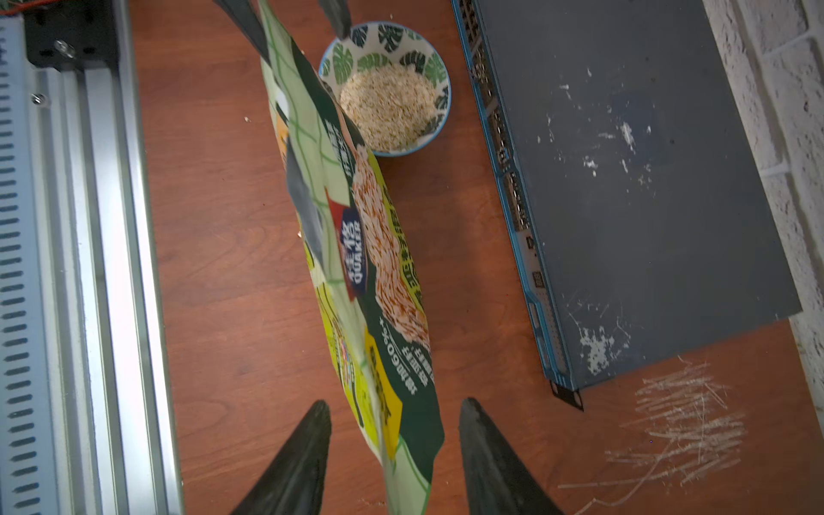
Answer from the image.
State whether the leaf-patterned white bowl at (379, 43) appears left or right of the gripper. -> left
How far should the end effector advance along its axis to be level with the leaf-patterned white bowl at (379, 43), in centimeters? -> 27.1
